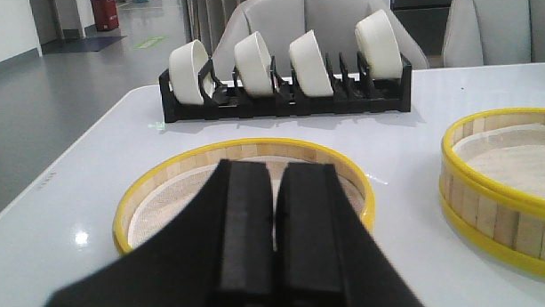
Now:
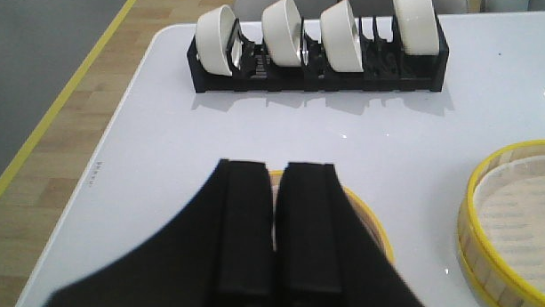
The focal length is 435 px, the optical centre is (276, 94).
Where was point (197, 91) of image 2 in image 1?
[167, 121]
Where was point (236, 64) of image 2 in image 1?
[209, 94]
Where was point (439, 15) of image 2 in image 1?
hidden
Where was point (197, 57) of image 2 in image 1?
[170, 87]
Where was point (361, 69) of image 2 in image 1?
[331, 93]
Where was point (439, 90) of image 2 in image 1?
[408, 110]
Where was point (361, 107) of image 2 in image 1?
[333, 124]
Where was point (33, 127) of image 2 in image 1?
out of view
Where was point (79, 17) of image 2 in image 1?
[53, 148]
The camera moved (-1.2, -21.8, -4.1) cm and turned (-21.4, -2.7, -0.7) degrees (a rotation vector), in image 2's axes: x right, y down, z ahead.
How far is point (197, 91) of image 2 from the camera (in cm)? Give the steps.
Same point in image 1: (167, 121)
Lens distortion: small
With the camera's turn undone = (167, 121) rotated by (21.4, 2.7, 0.7) degrees = (185, -47)
Parallax in y = -47 - 91 = -138 px
Pixels from centre = -47 - 94 = -141 px
Depth = (focal length × move down - pixels from centre × move ahead) / parallax = (435 × (-21.8) - (-141) × (-4.1)) / (-138) = (-9483 - 578.1) / (-138) = -10061.1 / (-138) = 72.9 cm
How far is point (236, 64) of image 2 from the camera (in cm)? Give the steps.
Same point in image 1: (209, 94)
Lens distortion: small
With the camera's turn undone = (209, 94) rotated by (21.4, 2.7, 0.7) degrees = (227, -77)
Parallax in y = -77 - 64 = -141 px
Pixels from centre = -77 - 94 = -171 px
Depth = (focal length × move down - pixels from centre × move ahead) / parallax = (435 × (-21.8) - (-171) × (-4.1)) / (-141) = (-9483 - 701.1) / (-141) = -10184.1 / (-141) = 72.2 cm
